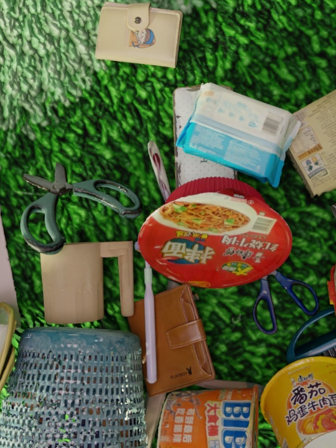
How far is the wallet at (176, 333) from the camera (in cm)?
76.9
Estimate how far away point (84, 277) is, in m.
0.73
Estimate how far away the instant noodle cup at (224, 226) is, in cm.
73.0
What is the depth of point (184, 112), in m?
0.75
